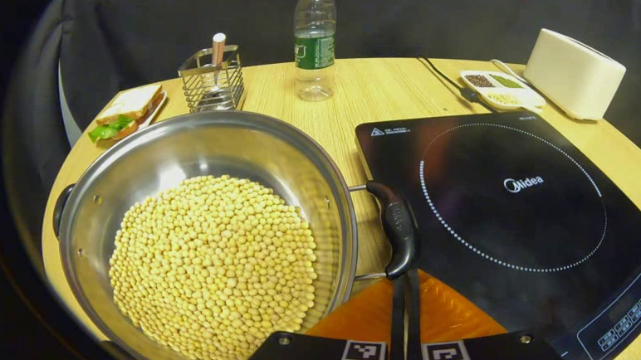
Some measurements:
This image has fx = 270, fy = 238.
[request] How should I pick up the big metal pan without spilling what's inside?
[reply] Keep it level and hold both handles.
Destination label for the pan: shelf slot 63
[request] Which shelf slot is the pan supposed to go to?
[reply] The pan should go to shelf slot 63.
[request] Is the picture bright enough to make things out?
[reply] Yes, the scene is well lit and most things are easy to make out.
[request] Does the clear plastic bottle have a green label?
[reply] Yes, it does.
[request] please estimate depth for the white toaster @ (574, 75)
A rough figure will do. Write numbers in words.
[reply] Twenty-seven centimetres
